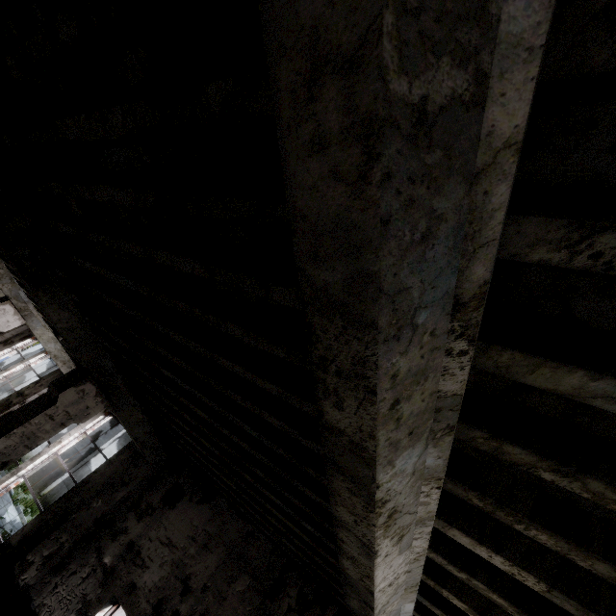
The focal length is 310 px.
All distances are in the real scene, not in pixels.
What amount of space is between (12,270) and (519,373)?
47.3 feet

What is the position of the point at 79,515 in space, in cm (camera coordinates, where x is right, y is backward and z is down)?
(-505, -680, 458)

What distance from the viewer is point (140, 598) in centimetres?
566

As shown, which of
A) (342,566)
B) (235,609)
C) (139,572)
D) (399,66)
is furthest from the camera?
(139,572)

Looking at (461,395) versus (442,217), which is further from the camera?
(461,395)

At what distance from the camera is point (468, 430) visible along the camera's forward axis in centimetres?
158

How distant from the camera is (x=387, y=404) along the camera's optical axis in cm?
104

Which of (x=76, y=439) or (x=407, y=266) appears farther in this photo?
(x=76, y=439)

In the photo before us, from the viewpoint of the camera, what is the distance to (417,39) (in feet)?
1.80

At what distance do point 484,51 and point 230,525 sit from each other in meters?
8.06

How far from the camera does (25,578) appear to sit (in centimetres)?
591

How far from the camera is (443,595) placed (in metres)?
2.67

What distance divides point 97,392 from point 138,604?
3.90 metres

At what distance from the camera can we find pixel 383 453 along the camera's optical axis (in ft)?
3.90

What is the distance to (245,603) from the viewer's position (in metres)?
5.43

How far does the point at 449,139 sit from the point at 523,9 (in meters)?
0.26

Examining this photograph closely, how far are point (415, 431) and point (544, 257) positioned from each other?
790mm

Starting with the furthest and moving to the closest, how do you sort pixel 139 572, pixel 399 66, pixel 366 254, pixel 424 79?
1. pixel 139 572
2. pixel 366 254
3. pixel 424 79
4. pixel 399 66

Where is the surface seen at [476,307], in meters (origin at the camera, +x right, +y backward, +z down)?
(0.55, -1.00, 0.00)

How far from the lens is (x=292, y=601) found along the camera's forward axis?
17.7ft

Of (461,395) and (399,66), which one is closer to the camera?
(399,66)

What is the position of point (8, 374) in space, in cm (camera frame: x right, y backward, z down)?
(-1158, -1190, 258)

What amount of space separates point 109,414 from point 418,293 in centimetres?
1144
